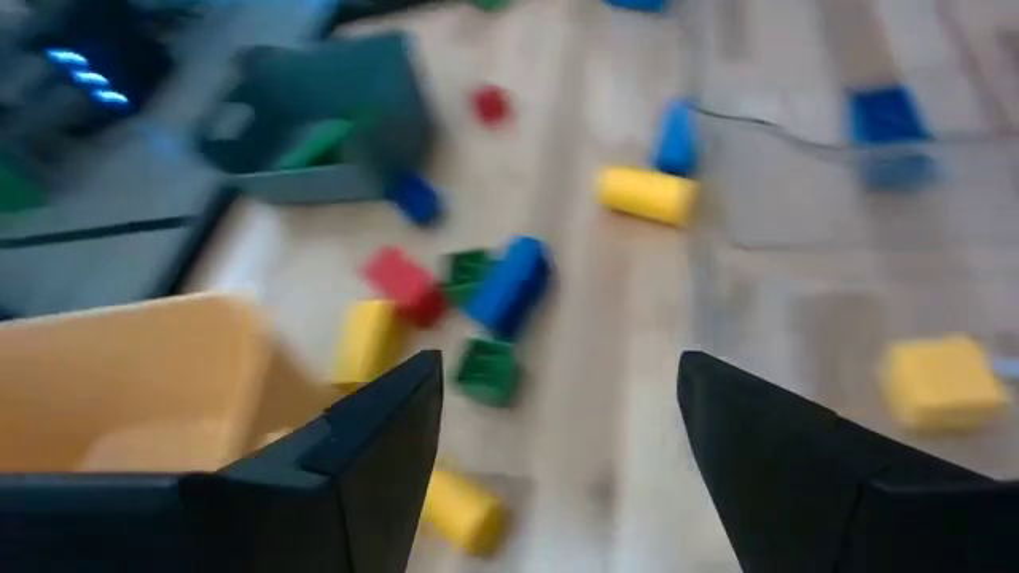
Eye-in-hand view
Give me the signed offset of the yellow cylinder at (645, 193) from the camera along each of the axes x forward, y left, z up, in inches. (13.3, -3.4, 2.5)
